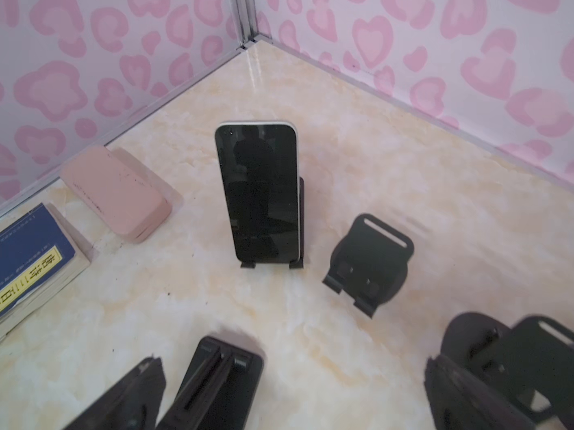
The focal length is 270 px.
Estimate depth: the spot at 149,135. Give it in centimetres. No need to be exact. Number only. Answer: 45
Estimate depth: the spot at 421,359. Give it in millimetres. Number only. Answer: 264
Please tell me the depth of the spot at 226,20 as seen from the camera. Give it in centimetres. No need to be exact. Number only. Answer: 58
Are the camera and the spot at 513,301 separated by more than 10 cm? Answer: Yes
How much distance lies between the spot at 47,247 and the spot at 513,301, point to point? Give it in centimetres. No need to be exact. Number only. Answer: 54
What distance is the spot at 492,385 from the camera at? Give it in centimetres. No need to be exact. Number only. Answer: 21
